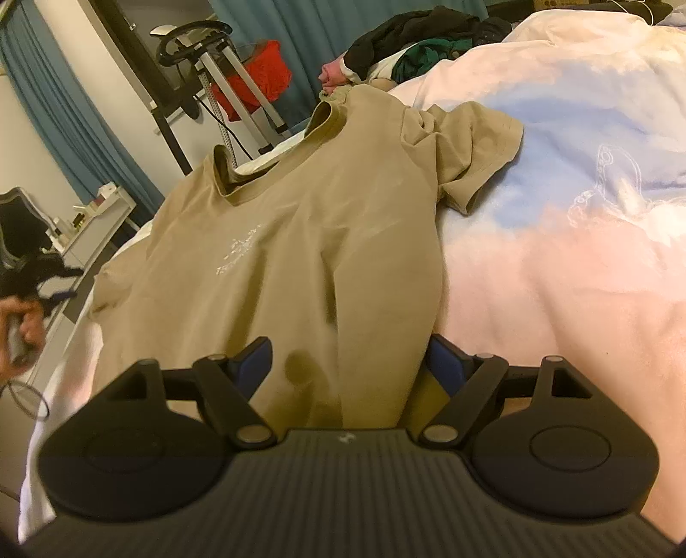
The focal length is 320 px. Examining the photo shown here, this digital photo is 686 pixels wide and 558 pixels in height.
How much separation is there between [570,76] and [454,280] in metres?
0.29

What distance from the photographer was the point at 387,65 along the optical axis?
0.87m

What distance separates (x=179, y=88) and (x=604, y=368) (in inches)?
74.91

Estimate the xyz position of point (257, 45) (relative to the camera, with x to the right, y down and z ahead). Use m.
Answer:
(-0.325, -0.783, 0.896)

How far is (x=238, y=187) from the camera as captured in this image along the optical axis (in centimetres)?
41.2

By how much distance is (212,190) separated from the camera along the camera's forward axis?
40.7 centimetres

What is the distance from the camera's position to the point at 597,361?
10.3cm

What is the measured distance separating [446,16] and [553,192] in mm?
987

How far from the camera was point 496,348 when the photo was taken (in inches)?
5.33

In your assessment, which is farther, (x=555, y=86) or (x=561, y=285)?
(x=555, y=86)

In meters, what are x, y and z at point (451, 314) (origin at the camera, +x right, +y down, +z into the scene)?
(0.054, 0.025, 0.160)

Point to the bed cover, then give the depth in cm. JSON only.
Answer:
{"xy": [579, 240], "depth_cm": 14.6}

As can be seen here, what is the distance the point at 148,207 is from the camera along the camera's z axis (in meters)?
1.57

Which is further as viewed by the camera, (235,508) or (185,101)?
(185,101)

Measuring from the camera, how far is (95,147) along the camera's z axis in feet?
4.22

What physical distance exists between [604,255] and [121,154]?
1.97 m

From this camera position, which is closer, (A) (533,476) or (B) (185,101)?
(A) (533,476)

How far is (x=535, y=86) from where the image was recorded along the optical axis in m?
0.26

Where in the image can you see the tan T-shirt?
[300,240]
